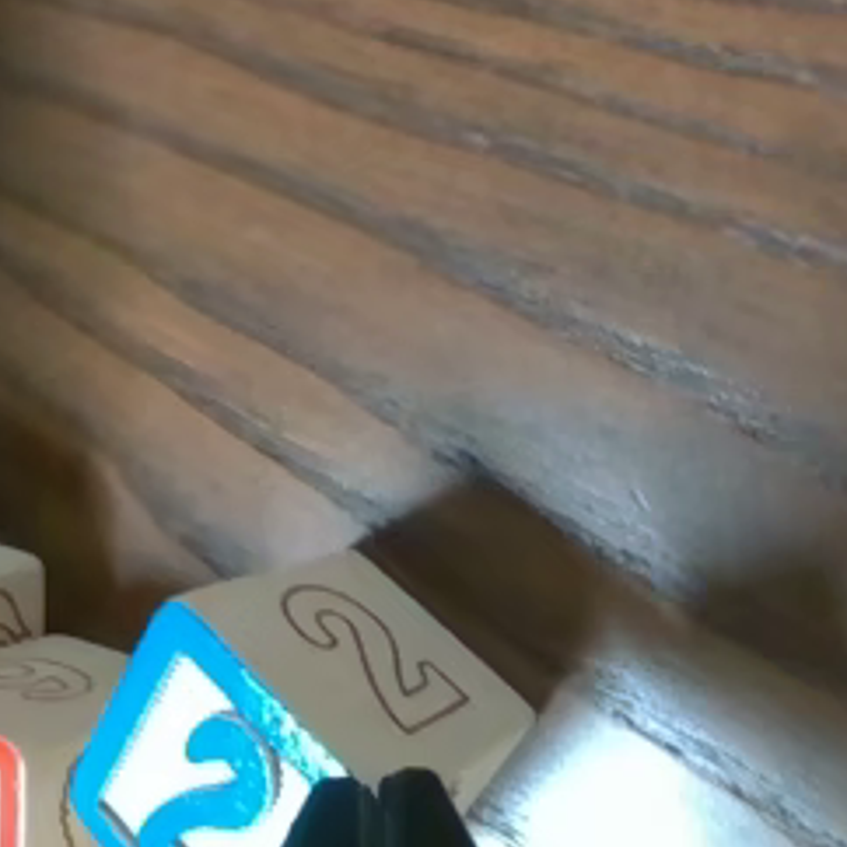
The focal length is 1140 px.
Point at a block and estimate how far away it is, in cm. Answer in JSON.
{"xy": [295, 680], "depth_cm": 10.5}
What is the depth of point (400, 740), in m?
0.10
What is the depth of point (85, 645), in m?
0.16
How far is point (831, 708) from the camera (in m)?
0.10
